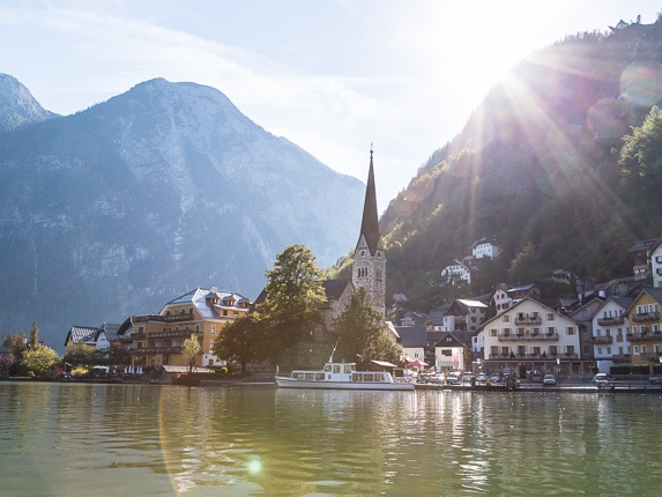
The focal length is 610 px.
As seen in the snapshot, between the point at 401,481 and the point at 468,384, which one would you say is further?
the point at 468,384

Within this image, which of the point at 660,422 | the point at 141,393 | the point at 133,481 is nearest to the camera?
the point at 133,481

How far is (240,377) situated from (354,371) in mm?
14839

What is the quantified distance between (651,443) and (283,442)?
1013cm

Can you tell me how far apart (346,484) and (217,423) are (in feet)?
39.6

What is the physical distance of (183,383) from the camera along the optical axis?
67447mm

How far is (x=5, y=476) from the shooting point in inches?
428

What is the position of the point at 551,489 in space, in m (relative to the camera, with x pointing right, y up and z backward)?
(3.60, -3.94, -9.72)

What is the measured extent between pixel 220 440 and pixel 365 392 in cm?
3947

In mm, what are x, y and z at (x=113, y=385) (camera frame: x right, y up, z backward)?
(-24028, -15227, -69112)

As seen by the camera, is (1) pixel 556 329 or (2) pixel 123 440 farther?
(1) pixel 556 329

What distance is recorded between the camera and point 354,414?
88.6 ft

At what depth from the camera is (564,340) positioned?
77.2m

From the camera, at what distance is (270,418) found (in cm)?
2368

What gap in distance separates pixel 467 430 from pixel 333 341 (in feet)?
178

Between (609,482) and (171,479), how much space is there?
7.58 m

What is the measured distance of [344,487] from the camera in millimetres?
10036

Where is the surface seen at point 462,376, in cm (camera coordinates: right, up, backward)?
(1624, -1575, -7413)

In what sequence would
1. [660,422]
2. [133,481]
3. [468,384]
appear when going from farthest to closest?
[468,384] > [660,422] > [133,481]

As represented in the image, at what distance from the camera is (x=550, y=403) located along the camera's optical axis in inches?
1473

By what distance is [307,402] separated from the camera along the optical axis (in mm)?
35714

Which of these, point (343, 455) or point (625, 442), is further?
point (625, 442)

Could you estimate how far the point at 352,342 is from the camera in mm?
69683
